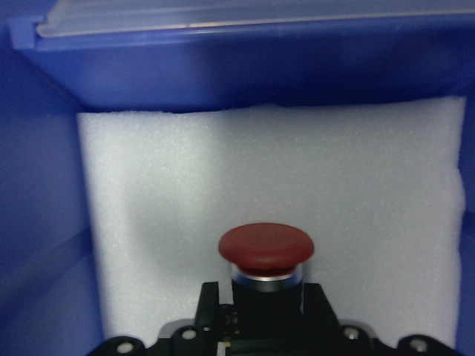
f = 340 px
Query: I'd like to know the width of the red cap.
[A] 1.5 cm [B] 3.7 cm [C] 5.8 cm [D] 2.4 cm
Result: B
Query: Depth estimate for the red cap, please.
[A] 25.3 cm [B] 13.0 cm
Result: B
